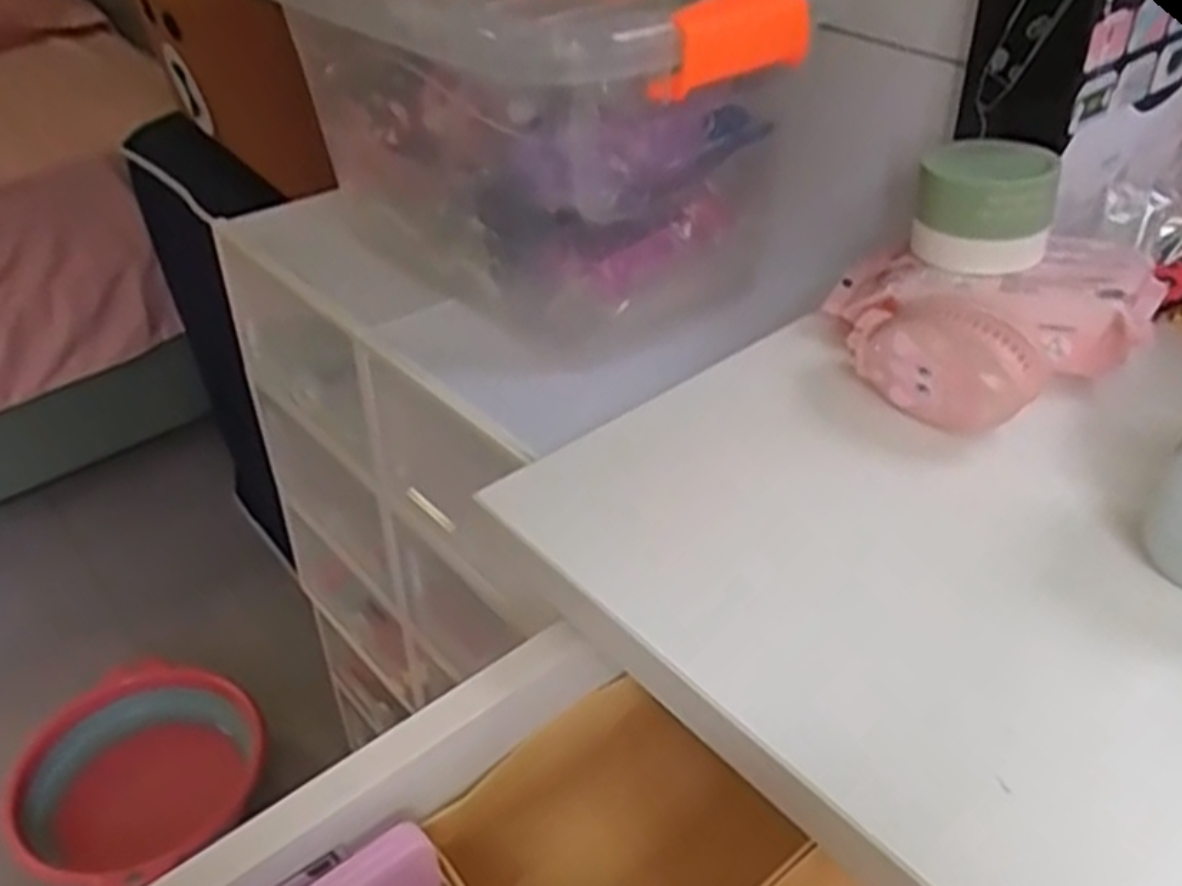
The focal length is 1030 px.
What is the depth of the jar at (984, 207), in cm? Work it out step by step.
Endpoints: (914, 206), (1055, 205)
Actual span ≈ 7.1 cm
Span in the image = sqrt((1055 - 914)^2 + (206 - 205)^2) = 141 px
Depth = focal length * actual span / span in the image = 1030 * 7.1 / 141 = 51.9 cm
